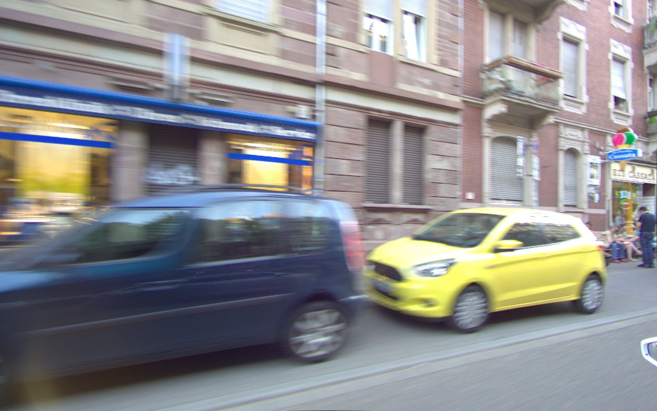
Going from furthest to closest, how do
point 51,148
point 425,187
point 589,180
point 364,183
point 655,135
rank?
point 655,135 → point 589,180 → point 425,187 → point 364,183 → point 51,148

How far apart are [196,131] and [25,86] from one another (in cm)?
252

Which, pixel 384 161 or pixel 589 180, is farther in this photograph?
pixel 589 180

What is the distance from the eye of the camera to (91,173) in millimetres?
10112

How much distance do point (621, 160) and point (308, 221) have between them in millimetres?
14689

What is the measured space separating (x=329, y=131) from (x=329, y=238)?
14.7 ft

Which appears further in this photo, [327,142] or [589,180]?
[589,180]

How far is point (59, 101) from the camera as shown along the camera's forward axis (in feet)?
17.5

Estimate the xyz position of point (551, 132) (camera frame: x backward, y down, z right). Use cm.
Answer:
(-1122, -241, 733)

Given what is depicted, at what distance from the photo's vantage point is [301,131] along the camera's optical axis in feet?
23.3

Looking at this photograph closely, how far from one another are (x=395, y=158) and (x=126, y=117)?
5.69 meters

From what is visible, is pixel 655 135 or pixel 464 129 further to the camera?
pixel 655 135

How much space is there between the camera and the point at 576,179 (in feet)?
39.1

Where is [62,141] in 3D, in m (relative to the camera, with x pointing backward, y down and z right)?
(-5.65, -1.07, -4.51)

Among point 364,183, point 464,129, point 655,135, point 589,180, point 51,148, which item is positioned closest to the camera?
point 51,148

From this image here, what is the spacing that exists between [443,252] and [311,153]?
4.08m

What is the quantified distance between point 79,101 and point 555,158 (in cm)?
1297

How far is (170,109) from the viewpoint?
19.9 ft

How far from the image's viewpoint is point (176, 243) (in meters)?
2.76

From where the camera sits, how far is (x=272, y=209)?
313 cm

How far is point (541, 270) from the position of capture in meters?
4.67

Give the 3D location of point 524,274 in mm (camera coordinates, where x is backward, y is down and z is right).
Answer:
(-4543, 857, 2612)

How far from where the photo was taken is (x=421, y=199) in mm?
8785
